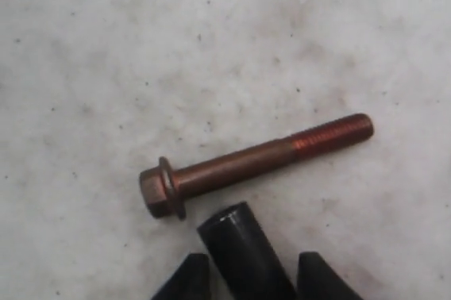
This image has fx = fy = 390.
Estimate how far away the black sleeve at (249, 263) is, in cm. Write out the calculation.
Physical size ≈ 1.7 cm
Edge pixels: (223, 278), (274, 250)
Size in the image = sqrt((274 - 223)^2 + (278 - 250)^2) = 58 px
Depth = focal length * physical size / size in the image = 390 * 1.7 / 58 = 11.4 cm
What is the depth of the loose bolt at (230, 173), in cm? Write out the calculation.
Physical size ≈ 6.2 cm
Edge pixels: (142, 193), (339, 150)
Size in the image = sqrt((339 - 142)^2 + (193 - 150)^2) = 202 px
Depth = focal length * physical size / size in the image = 390 * 6.2 / 202 = 12.0 cm
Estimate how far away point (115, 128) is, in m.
0.124
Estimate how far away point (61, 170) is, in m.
0.123
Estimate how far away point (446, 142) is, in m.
0.132
